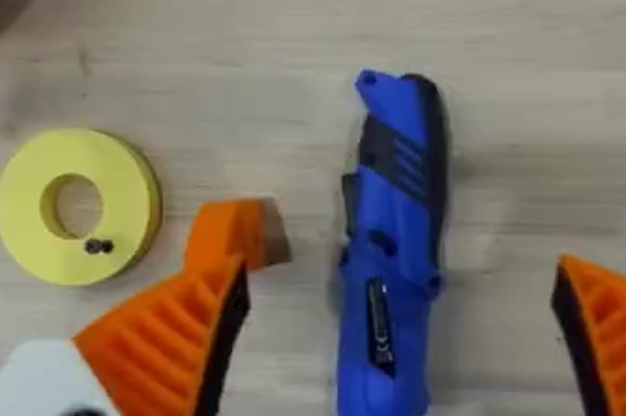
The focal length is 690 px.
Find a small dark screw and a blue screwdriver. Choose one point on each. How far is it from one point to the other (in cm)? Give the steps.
Small dark screw: at (98, 246), depth: about 36.8 cm
Blue screwdriver: at (394, 192), depth: about 34.8 cm
Difference in the image plane: about 16.1 cm
Depth difference = 36.8 - 34.8 = 2.0 cm
Straight-line distance = sqrt(difference in the image plane^2 + depth difference^2) = sqrt(16.1^2 + 2.0^2) = 16.2 cm
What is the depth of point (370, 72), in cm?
35.4
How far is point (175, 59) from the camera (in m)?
0.39
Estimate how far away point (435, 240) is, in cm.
35.6
